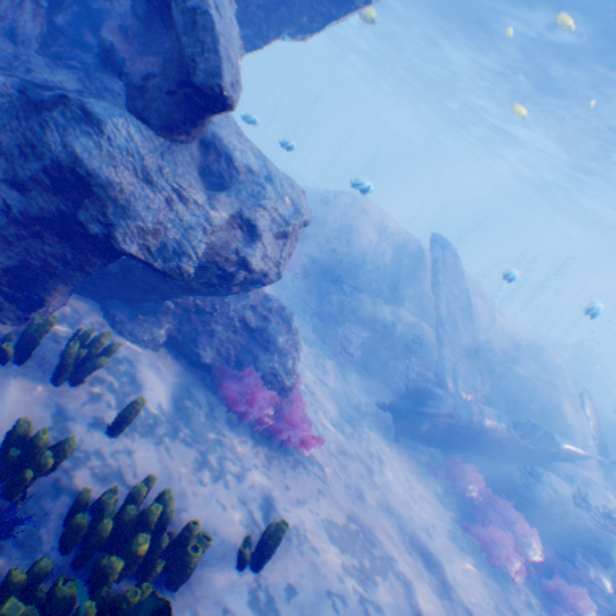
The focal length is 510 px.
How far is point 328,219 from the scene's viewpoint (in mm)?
18228

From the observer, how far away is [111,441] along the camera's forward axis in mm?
6165

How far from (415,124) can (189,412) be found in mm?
58151

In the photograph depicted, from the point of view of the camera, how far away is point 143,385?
7.20 metres

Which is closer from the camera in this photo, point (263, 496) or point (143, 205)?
point (143, 205)

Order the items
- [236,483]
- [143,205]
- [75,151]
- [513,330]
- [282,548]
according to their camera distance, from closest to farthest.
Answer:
[75,151]
[143,205]
[282,548]
[236,483]
[513,330]

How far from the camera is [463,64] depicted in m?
28.2

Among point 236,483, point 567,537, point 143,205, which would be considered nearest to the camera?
point 143,205

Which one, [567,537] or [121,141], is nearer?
[121,141]

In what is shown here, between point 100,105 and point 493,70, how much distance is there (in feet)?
85.8

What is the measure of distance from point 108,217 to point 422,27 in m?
27.5

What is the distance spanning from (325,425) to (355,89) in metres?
62.2

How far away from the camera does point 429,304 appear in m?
19.0

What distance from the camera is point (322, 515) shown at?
741 cm

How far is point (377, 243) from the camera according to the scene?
61.3 feet

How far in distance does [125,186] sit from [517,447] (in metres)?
12.7

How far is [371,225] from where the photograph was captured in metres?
18.8

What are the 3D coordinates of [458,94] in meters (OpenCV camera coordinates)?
(10.84, -15.41, 34.62)

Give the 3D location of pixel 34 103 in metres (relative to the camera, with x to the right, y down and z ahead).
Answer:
(-2.99, -2.27, 5.59)

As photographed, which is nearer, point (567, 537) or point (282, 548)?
point (282, 548)

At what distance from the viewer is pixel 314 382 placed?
487 inches

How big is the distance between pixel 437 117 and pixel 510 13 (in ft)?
94.8

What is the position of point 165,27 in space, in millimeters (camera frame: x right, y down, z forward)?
(-1777, -3535, 6205)
